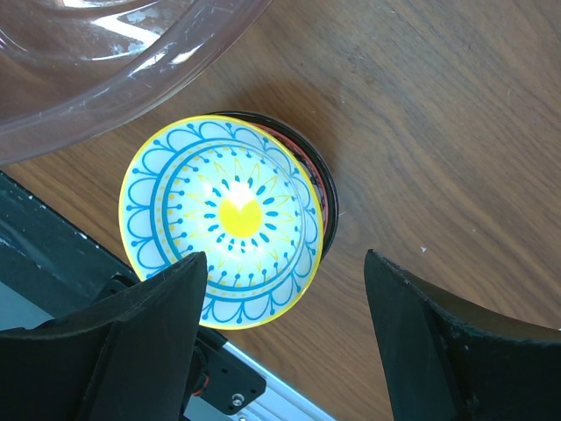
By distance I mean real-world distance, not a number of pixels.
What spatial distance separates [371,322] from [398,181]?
0.143 m

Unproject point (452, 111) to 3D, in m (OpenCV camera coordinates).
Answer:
(0.120, -0.075, 0.248)

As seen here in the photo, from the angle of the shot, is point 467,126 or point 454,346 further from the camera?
point 467,126

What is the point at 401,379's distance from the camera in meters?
0.099

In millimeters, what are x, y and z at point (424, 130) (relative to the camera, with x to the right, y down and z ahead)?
(102, -64, 255)

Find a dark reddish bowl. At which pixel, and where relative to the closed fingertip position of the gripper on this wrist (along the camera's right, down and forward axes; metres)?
(323, 189), offset (0.021, -0.033, 0.046)

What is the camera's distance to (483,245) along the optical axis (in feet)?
0.945

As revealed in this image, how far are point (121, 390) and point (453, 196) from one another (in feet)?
0.874

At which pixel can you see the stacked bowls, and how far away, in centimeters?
(223, 220), 23.9 centimeters

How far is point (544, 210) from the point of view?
0.270 metres

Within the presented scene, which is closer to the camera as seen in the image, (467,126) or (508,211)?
(467,126)

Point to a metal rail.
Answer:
(279, 396)

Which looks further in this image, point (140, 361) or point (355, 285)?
point (355, 285)

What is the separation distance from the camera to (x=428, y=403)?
0.266ft

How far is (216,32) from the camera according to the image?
98mm

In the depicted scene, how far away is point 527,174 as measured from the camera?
260 millimetres

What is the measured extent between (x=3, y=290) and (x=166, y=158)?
0.972 ft

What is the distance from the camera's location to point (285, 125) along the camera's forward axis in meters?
0.201

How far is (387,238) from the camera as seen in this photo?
0.294m

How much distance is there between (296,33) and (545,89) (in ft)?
0.578
